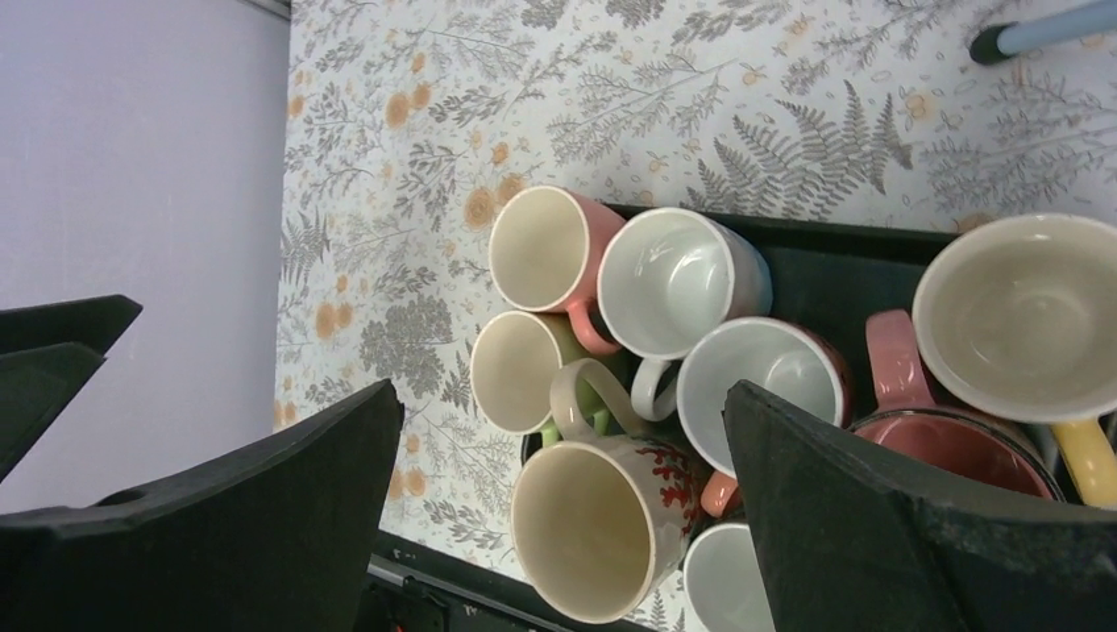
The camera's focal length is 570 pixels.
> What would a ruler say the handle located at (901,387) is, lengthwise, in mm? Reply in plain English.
The object referred to as the handle located at (901,387) is roughly 43 mm long.
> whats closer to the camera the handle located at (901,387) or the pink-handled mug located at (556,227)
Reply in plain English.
Measured from the camera, the closer of the handle located at (901,387) and the pink-handled mug located at (556,227) is the handle.
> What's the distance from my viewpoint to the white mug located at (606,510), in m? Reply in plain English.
From the lens, the white mug located at (606,510) is about 0.350 m away.
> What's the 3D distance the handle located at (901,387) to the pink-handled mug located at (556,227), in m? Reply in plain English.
The handle located at (901,387) and the pink-handled mug located at (556,227) are 0.249 m apart.
